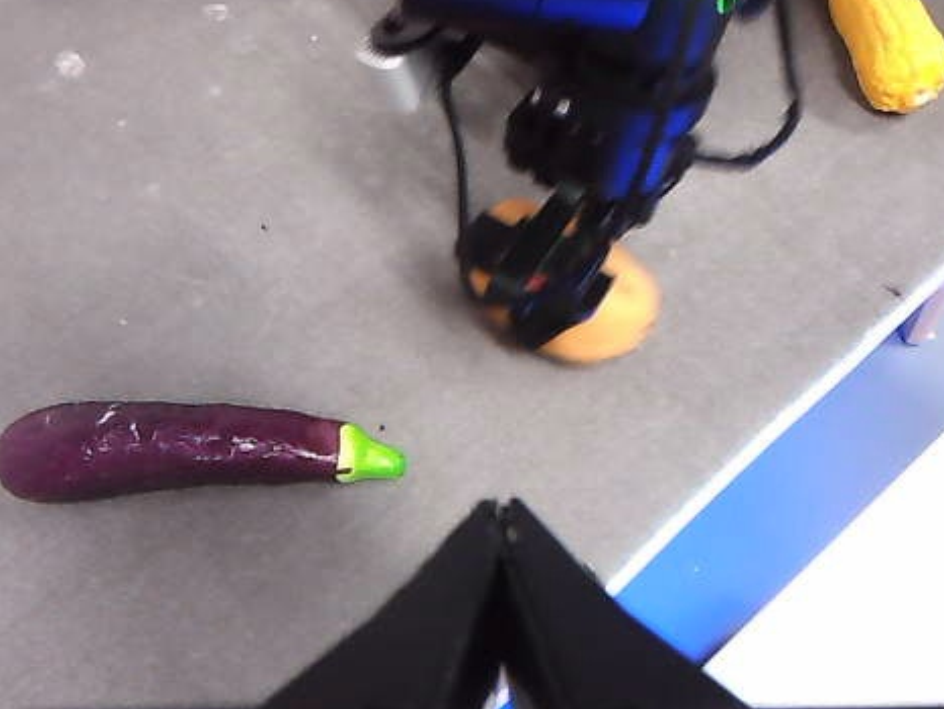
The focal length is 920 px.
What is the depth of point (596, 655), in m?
0.086
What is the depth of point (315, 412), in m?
0.432
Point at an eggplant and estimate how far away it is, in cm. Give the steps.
Pixel: (67, 452)
Edges: (195, 406), (201, 484)
Span in the image = sqrt((201 - 195)**2 + (484 - 406)**2) = 78 px
Actual span ~ 3.3 cm
Depth = focal length * actual span / span in the image = 920 * 3.3 / 78 = 38.9 cm
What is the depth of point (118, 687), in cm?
37.2
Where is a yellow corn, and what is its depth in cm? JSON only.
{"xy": [896, 43], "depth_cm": 50.2}
